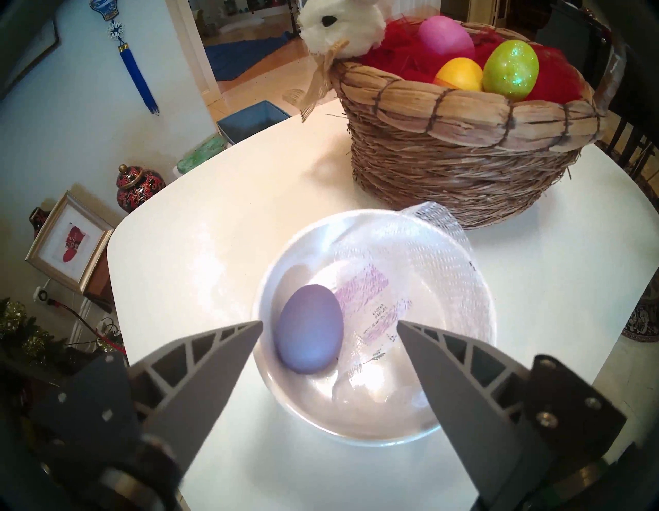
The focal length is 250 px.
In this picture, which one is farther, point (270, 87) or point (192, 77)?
point (270, 87)

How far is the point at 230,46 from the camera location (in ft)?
10.815

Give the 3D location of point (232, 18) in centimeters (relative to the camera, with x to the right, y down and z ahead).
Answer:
(-166.7, -407.3, 353.0)

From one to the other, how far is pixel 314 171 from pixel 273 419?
0.244 m

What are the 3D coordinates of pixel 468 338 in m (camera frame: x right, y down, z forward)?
(0.050, 0.030, 0.086)

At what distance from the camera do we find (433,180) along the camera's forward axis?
0.587ft

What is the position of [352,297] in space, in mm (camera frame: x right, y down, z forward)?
(16, 30, 176)

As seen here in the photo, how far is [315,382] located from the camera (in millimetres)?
142

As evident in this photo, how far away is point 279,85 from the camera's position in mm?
2266

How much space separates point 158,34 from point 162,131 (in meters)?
0.440

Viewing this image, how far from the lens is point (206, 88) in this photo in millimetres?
2122

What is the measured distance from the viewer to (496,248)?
0.208 meters

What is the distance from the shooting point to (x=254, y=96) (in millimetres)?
2213

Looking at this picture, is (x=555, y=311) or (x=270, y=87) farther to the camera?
(x=270, y=87)

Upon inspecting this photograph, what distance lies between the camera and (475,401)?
2.55 inches

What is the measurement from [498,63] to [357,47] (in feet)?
0.302

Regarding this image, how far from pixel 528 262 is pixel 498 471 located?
0.661 ft

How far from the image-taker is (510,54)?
122mm

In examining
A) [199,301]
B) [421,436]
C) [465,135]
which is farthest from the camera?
[199,301]

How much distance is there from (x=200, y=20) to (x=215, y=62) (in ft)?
4.693

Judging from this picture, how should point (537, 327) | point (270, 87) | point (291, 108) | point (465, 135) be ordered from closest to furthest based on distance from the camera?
1. point (465, 135)
2. point (537, 327)
3. point (291, 108)
4. point (270, 87)

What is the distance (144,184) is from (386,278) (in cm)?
112.4
